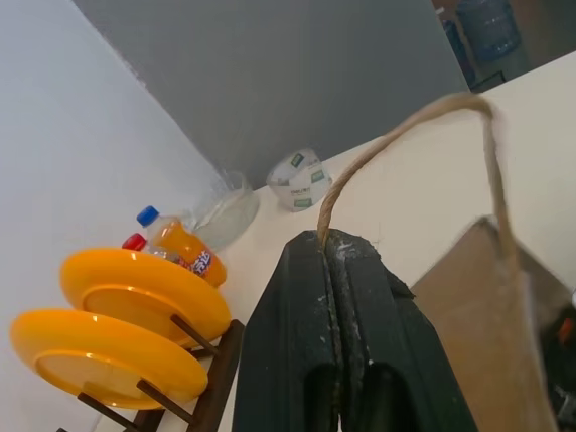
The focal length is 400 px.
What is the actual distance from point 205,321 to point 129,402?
0.368 ft

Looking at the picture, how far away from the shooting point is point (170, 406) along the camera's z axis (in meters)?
0.378

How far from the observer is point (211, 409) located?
399mm

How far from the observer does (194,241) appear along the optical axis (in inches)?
22.39

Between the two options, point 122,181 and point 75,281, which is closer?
point 75,281

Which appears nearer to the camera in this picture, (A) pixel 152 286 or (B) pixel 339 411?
(B) pixel 339 411

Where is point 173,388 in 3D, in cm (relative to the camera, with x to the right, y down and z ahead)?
(-10.7, 16.1, 37.2)

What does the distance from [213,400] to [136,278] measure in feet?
0.482

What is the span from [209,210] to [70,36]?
0.393m

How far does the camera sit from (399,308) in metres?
0.067

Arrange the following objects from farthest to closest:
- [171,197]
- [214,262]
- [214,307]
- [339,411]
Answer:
[171,197], [214,262], [214,307], [339,411]

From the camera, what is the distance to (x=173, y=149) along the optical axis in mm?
803

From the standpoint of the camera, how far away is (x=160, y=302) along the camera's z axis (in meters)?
0.395

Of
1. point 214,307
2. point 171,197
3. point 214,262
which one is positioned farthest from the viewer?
point 171,197

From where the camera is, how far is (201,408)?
0.401 meters

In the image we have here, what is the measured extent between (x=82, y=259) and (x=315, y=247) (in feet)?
1.192

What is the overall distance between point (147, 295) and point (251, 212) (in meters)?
0.326

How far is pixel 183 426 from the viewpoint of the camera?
1.378 ft

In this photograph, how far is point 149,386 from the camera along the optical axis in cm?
36.0

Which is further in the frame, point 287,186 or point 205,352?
point 287,186

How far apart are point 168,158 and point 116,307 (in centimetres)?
43.9

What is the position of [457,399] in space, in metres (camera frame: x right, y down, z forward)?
(0.025, 0.027, 0.059)

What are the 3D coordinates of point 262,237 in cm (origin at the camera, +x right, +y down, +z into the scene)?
(-4.0, 3.3, 62.5)
